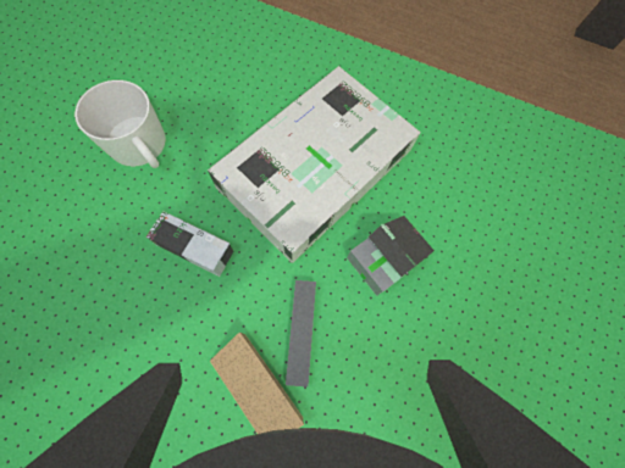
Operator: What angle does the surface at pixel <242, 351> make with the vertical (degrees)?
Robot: approximately 50°
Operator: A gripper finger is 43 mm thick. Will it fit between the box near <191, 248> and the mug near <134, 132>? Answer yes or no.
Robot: yes
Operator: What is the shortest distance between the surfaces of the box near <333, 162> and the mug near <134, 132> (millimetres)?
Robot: approximately 66 mm
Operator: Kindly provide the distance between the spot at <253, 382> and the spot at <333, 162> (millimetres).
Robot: approximately 264 mm
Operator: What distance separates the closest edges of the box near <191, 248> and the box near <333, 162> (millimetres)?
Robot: approximately 40 mm
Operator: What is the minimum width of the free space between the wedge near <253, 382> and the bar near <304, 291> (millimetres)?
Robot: approximately 5 mm
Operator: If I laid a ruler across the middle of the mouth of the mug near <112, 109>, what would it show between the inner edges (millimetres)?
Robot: approximately 80 mm
